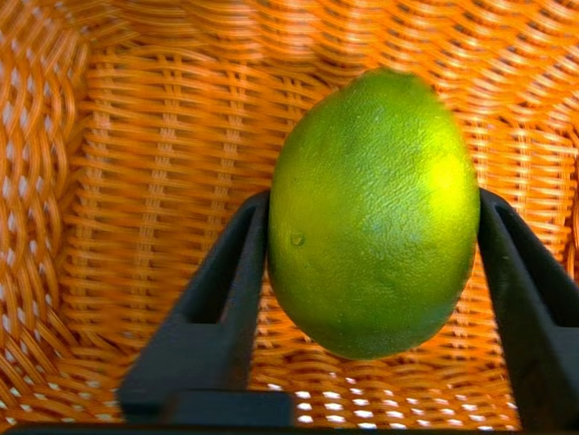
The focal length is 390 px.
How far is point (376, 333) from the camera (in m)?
0.101
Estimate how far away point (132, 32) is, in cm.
14.8
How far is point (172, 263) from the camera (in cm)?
16.0
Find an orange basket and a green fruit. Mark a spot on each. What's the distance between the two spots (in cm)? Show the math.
Orange basket: pixel (128, 101), depth ≈ 15.4 cm
Green fruit: pixel (374, 203), depth ≈ 9.3 cm
Gap across the image ≈ 10.1 cm
Depth gap = 15.4 - 9.3 = 6.1 cm
Total distance = √(gap across the image² + depth gap²) = √(10.1² + 6.1²) = 11.8 cm
